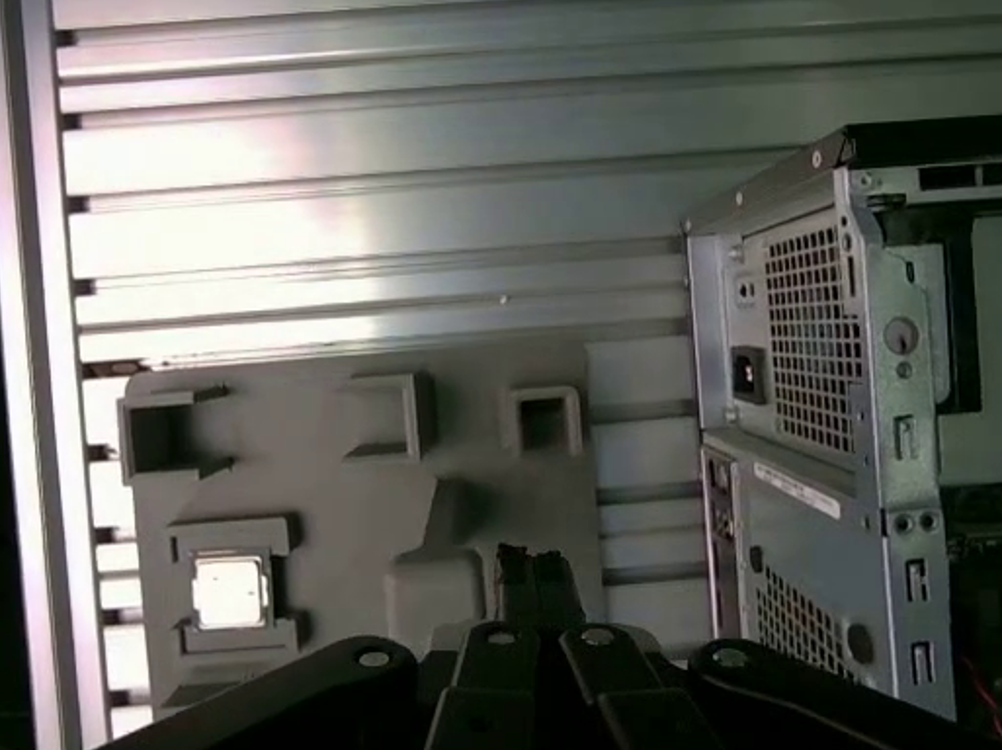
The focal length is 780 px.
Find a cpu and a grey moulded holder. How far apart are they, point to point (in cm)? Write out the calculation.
Cpu: at (233, 590), depth ≈ 35.2 cm
Grey moulded holder: at (467, 446), depth ≈ 36.8 cm
Difference in the image plane ≈ 12.5 cm
Depth difference = 36.8 − 35.2 = 1.6 cm
Straight-line distance = √(difference in the image plane² + depth difference²) = √(12.5² + 1.6²) = 12.6 cm
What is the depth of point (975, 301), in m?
0.206
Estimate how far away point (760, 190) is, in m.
0.267
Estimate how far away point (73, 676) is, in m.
0.371
